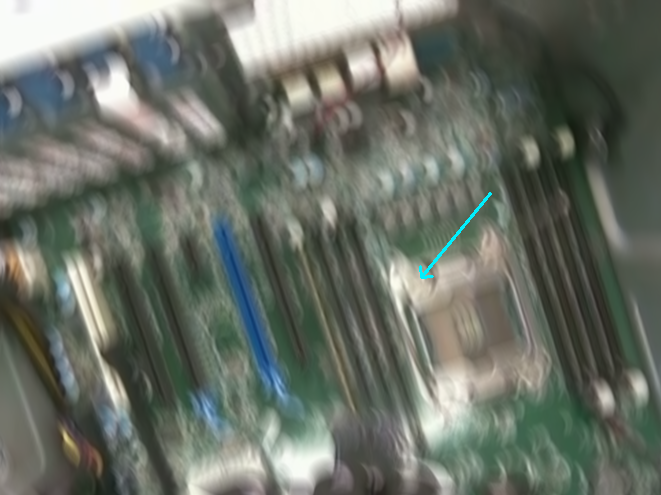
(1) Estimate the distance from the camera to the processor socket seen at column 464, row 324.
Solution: Approx. 311 millimeters.
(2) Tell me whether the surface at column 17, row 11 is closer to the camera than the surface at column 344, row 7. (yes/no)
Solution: Yes.
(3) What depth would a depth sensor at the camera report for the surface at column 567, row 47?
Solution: Approx. 292 millimeters.
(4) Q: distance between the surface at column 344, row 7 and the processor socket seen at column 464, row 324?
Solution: Approx. 182 millimeters.
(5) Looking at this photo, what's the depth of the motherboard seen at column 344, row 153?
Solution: Approx. 309 millimeters.
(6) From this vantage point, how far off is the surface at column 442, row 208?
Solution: Approx. 305 millimeters.
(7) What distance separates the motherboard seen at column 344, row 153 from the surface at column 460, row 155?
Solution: Approx. 67 millimeters.
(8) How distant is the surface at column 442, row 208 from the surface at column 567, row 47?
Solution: Approx. 109 millimeters.
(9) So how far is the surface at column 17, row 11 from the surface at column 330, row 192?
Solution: Approx. 182 millimeters.
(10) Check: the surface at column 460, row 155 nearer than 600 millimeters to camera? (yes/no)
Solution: Yes.
